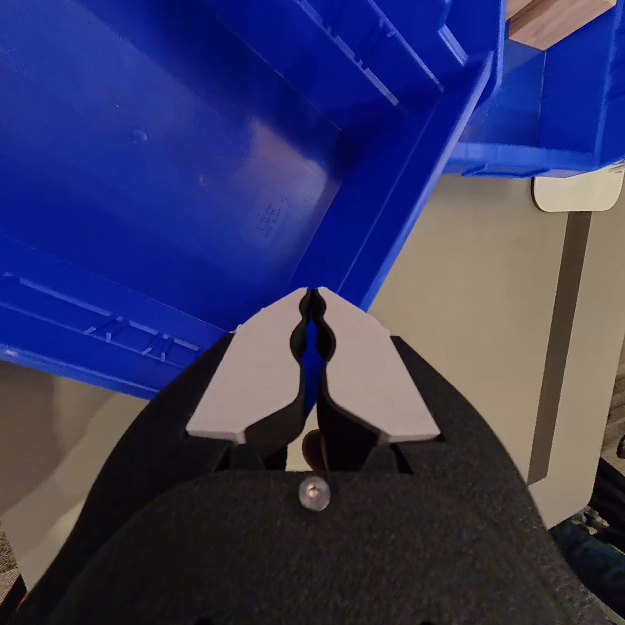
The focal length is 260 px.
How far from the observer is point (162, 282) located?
184mm

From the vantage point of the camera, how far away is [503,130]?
10.31 inches

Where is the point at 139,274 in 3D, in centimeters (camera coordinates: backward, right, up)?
(-17.9, -11.8, 2.6)

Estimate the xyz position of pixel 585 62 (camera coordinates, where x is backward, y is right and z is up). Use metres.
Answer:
(-0.239, 0.248, 0.228)

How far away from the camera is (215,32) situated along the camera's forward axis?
0.551ft

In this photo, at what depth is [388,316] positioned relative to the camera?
0.26 meters

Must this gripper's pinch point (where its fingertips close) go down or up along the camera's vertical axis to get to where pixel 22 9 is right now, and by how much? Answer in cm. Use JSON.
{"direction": "up", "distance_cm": 15.0}

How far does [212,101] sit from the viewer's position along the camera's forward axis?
0.573 ft

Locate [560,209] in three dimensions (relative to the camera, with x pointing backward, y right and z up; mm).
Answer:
(-308, 290, 121)

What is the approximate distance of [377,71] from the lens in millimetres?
154

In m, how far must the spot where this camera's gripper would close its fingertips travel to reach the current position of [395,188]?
0.07

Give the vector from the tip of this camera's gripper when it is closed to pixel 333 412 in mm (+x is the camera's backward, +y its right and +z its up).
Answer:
(74, 5, -37)

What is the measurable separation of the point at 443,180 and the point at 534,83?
0.472 feet

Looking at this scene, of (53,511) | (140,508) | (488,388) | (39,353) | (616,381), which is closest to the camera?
(140,508)

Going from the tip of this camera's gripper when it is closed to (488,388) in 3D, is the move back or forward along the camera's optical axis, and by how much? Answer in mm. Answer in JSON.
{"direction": "forward", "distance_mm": 186}

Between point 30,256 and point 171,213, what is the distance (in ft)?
0.26

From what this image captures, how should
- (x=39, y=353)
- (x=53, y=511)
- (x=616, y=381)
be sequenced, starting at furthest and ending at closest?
(x=616, y=381) → (x=53, y=511) → (x=39, y=353)

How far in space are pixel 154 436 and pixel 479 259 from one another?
12.79 inches

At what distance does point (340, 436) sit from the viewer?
71 mm

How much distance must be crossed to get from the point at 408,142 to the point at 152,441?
0.18 metres

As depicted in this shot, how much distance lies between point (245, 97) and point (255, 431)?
21.4cm

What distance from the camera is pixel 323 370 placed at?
0.260ft

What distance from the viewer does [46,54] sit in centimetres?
14.5

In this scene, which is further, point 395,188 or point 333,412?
point 395,188

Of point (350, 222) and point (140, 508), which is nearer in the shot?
point (140, 508)

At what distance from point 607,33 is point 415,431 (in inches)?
15.25

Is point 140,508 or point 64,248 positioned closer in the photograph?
point 140,508
